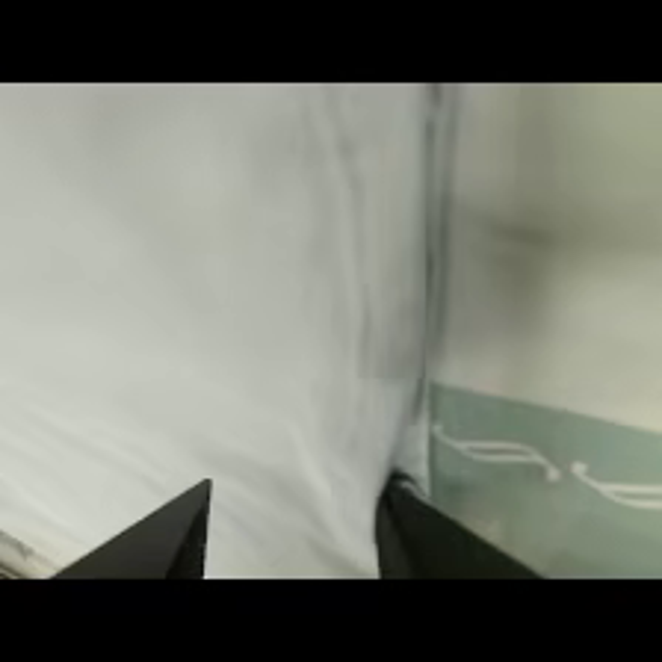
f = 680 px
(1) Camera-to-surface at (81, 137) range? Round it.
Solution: In this image, the depth of the surface at (81, 137) is roughly 0.20 metres.
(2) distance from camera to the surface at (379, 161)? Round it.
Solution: In this image, the depth of the surface at (379, 161) is roughly 0.16 metres.
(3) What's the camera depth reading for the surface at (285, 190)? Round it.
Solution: The distance between the lens and the surface at (285, 190) is 0.18 metres.
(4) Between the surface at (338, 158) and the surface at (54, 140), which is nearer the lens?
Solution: Of the surface at (54, 140) and the surface at (338, 158), the shallower in depth is the surface at (338, 158).
